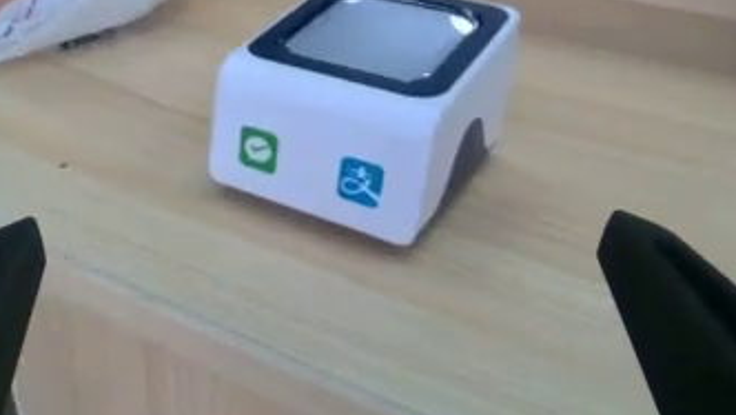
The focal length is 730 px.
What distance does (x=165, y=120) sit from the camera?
1.292 ft

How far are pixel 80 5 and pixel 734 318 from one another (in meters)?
0.434

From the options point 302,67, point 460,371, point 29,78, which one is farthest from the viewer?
point 29,78

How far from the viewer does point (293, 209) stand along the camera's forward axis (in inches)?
12.39

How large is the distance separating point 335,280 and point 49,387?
0.162 m

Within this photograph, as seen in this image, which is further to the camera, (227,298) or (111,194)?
(111,194)

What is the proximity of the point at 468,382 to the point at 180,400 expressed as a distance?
11.9 cm

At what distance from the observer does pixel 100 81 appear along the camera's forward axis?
0.428 metres

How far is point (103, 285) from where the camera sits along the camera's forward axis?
0.916 feet

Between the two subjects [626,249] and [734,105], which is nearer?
[626,249]

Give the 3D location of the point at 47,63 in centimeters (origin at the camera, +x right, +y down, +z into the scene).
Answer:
(-19.8, -8.9, 44.2)

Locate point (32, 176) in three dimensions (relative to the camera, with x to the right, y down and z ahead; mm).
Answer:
(-159, -15, 335)

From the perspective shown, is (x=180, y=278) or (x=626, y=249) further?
(x=180, y=278)

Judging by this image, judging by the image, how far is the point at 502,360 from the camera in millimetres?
265

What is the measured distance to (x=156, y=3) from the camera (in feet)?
1.643

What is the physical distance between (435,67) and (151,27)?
274 mm

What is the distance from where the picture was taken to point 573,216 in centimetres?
34.9

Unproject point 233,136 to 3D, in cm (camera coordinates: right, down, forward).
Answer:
(-5.8, -3.0, 31.5)

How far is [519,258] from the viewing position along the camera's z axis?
31.8cm

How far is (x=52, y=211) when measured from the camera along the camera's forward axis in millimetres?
312

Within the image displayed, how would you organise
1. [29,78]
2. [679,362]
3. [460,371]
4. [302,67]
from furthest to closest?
1. [29,78]
2. [302,67]
3. [460,371]
4. [679,362]

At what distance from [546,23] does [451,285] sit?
0.342 metres

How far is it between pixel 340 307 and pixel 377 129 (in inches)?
2.74
